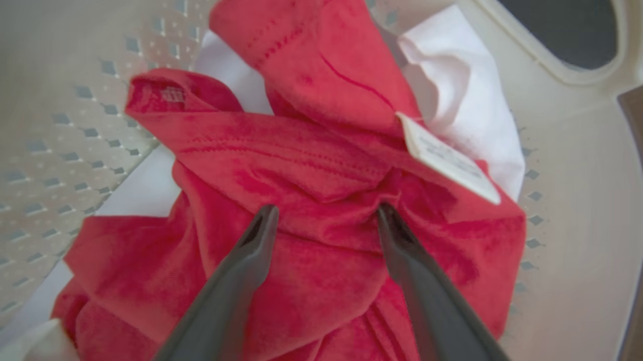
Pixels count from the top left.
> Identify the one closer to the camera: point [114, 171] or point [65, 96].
point [65, 96]
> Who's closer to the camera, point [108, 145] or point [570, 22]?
point [108, 145]
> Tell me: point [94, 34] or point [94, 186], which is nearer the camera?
point [94, 34]
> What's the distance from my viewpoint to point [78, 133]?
4.0 inches
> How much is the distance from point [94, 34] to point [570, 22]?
12.5 inches
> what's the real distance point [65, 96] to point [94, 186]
2.1 inches
